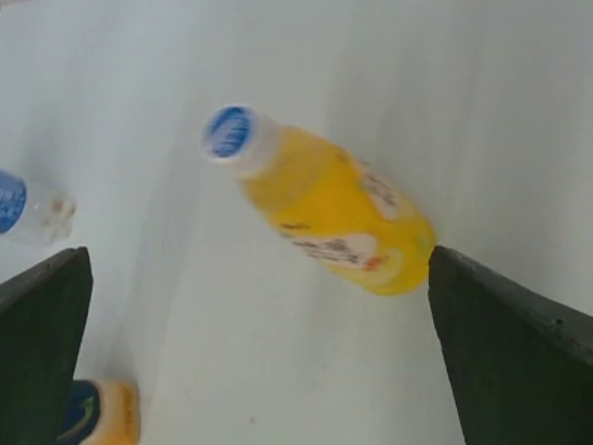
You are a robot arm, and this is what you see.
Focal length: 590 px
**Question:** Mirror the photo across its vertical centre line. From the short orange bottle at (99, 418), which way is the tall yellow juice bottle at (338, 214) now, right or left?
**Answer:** Left.

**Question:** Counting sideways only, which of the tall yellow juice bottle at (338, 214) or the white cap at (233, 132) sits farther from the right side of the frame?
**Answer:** The white cap.

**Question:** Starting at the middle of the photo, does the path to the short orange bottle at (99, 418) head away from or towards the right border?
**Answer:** Away from.

